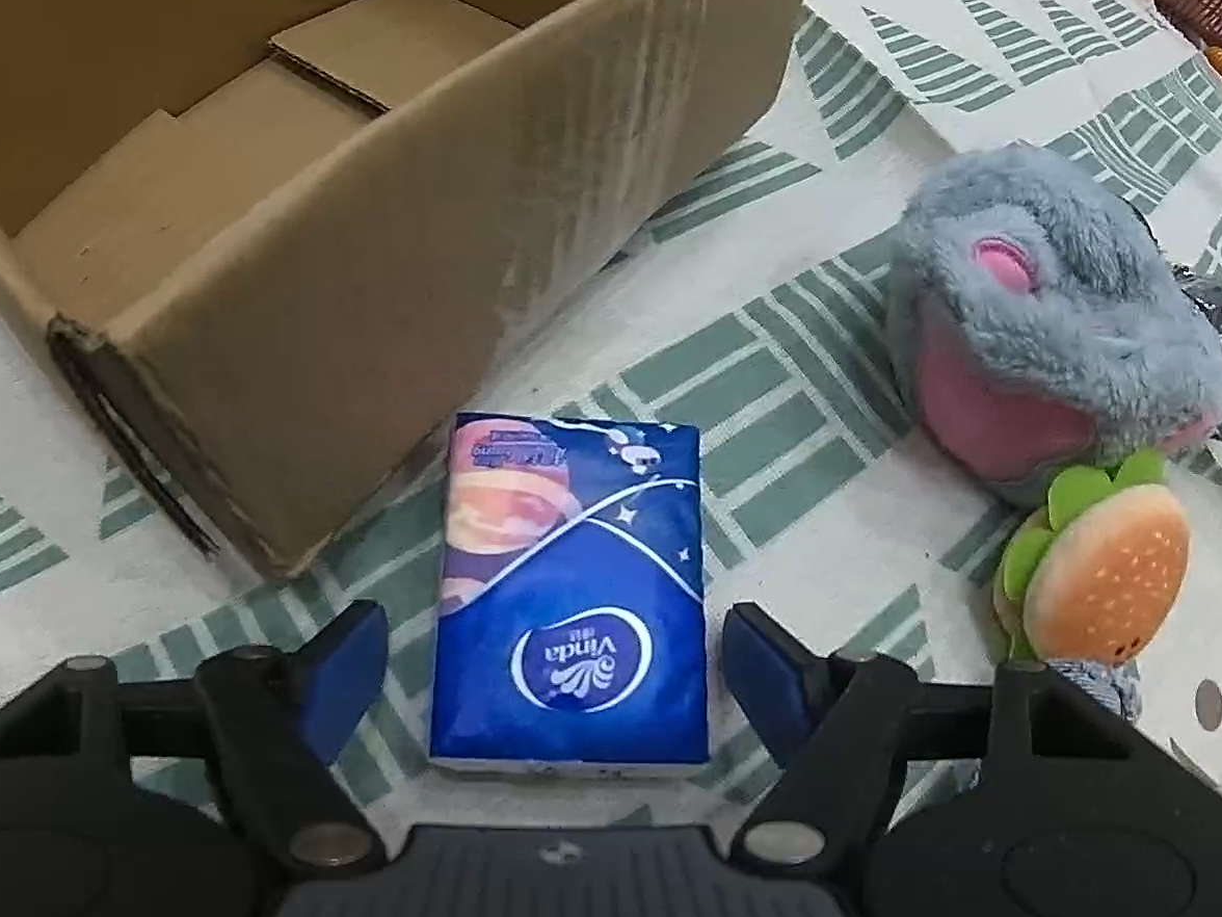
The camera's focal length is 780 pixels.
**To drag the burger plush @ column 1094, row 572 toward the middle of the image, which side of it do you hold, right or left? Format: JSON**
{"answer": "left"}

**Suppose something hits the grey plush @ column 1057, row 322 on the side opposite the blue tissue pack. Does the grey plush @ column 1057, row 322 move right or left in the image? Format: JSON**
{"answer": "left"}

**If something is placed just left of the burger plush @ column 1094, row 572 in the picture, is it on the side of the burger plush @ column 1094, row 572 that faces the blue tissue pack? Format: JSON**
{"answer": "yes"}

**If the photo were read like a map with north at the top, which of the blue tissue pack or the grey plush @ column 1057, row 322 would be further north? Format: JSON**
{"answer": "the grey plush"}

